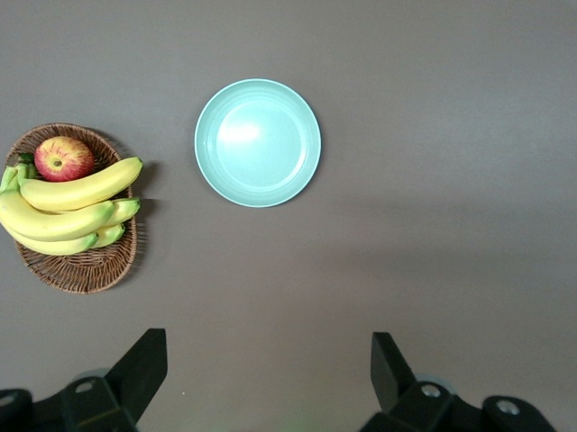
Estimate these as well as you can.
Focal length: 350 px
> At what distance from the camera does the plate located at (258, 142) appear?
56.7 centimetres
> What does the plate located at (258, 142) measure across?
19.9 centimetres
